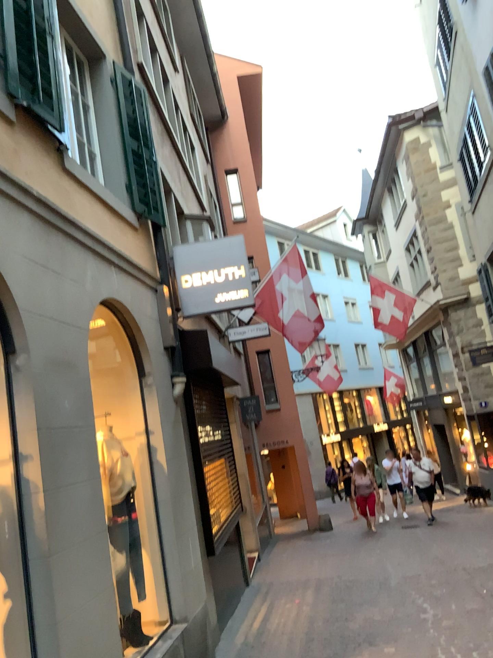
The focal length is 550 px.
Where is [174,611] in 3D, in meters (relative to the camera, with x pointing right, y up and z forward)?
(-0.57, -2.34, 4.45)

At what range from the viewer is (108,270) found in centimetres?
434

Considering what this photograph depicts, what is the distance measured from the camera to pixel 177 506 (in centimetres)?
480

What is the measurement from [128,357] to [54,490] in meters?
1.96

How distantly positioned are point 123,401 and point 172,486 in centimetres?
86

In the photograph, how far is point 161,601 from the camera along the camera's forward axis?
14.3 ft

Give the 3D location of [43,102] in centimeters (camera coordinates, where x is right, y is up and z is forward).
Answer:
(-132, 143, 359)

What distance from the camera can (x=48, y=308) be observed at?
10.6 ft

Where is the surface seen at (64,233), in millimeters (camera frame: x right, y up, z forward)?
(-1189, 577, 3609)

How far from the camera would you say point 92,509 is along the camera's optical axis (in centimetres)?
328

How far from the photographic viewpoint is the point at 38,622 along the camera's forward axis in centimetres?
272

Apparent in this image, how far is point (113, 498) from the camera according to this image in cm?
431

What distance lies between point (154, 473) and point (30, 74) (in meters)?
3.18

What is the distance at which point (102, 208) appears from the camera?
4.49 meters

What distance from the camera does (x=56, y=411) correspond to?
3.09 meters
